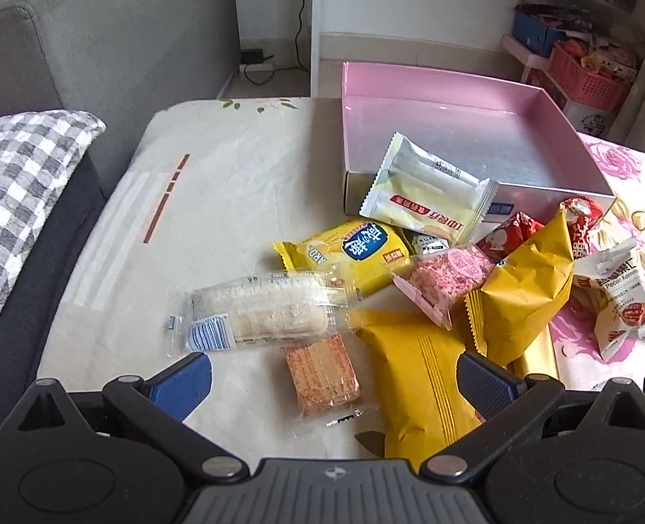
A string stretched from the pink box seen at x=440, y=86 to the flat orange wafer seen at x=322, y=374 would measure 35cm.
From the viewpoint of this photo, the pink box seen at x=440, y=86 is 39cm away.
The depth of the glossy white packet seen at x=432, y=194 is 26cm.
The direct distance between the glossy white packet seen at x=432, y=194 and pixel x=222, y=429 works out to 21cm.
The flat orange wafer seen at x=322, y=374 appears at a camera distance of 21cm.
Along the camera's viewing axis, pixel x=460, y=1 is 94cm out.
The estimated depth of pixel x=258, y=116 from the camera is 38cm.
Along the camera's viewing axis, pixel x=508, y=163 is 35cm out.
